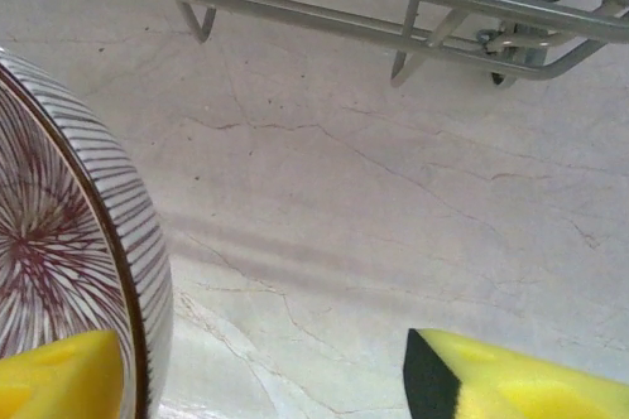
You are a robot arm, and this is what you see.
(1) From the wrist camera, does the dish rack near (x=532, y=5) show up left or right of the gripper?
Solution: right
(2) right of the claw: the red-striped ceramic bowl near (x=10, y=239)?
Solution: no
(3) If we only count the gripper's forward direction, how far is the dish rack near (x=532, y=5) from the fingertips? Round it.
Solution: about 6 cm
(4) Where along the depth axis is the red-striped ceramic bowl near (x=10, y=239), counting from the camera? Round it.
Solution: about 14 cm
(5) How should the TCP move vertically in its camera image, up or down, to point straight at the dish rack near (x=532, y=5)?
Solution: up
